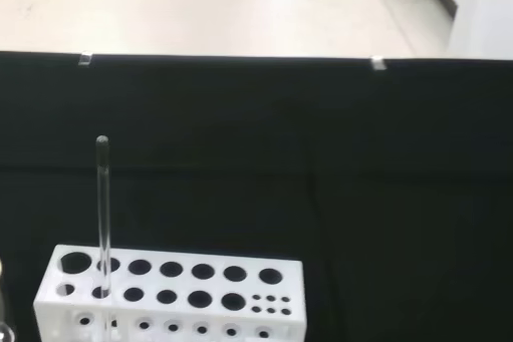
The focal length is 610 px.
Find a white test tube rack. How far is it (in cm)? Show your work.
Pixel: (172, 337)
Opposite edges: (35, 316), (303, 339)
Apparent size = √((303 − 35)² + (339 − 316)²) = 269 px
Physical size ≈ 22.9 cm
Distance from the camera = focal length × physical size ÷ apparent size = 610 × 22.9 ÷ 269 = 51.9 cm
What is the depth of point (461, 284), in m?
0.652
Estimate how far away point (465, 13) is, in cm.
190.6
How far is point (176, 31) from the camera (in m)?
2.325
